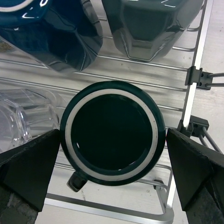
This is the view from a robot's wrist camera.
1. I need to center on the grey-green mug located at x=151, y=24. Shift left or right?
right
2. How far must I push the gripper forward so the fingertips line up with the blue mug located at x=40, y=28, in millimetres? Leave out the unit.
40
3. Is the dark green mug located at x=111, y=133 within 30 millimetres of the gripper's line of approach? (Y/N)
Y
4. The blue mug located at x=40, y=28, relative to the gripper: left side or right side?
left
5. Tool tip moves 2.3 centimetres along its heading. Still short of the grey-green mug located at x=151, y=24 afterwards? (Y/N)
Y
